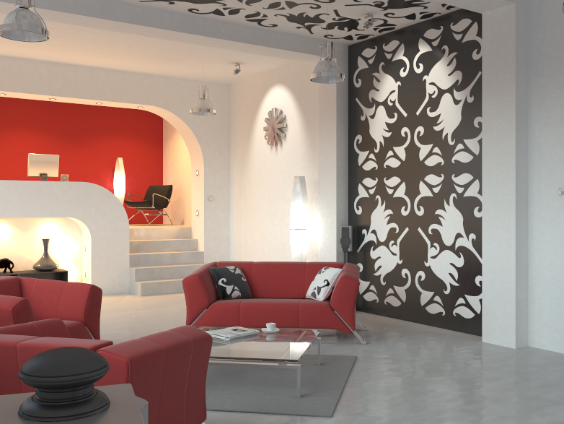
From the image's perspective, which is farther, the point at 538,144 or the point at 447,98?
the point at 447,98

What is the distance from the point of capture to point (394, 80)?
7.73 meters

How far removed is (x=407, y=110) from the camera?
754cm

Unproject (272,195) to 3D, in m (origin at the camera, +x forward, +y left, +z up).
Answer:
(10.08, 0.15, 0.26)

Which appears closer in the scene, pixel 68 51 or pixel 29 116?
pixel 68 51

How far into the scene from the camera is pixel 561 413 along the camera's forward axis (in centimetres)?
413

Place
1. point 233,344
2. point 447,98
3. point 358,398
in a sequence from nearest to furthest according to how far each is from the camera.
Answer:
point 358,398 → point 233,344 → point 447,98

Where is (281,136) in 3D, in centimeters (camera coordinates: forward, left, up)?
(974, 0, 115)

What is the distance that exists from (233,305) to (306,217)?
8.38ft

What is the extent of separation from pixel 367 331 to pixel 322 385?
86.4 inches

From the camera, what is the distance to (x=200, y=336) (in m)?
3.54

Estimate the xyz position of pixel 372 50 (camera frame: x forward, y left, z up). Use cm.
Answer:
(806, -115, 204)

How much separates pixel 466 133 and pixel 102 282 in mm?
6090

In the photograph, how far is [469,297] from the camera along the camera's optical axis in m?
6.75

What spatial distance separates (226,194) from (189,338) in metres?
7.86

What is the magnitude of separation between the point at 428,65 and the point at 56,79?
18.4ft

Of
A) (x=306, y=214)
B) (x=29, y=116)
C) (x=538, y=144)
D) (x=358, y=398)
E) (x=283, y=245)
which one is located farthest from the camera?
(x=29, y=116)

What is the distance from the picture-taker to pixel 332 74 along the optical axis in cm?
660

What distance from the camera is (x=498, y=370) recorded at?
5.25m

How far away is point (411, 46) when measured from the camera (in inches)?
294

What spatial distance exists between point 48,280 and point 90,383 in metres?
5.38

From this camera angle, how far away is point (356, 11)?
6968mm
